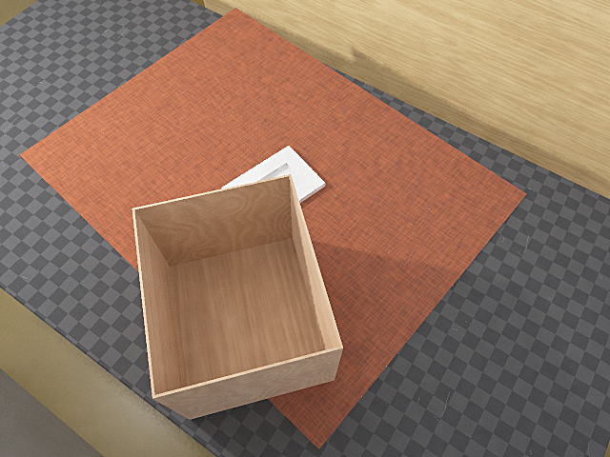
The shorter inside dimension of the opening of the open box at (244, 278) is 165 mm.
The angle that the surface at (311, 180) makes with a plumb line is 90°.
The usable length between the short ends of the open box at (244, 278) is 190 mm.
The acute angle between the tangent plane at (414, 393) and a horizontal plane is 0°.
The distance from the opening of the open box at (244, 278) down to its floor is 146 mm.
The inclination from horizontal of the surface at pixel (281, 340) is 0°.
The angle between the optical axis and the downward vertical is 28°.
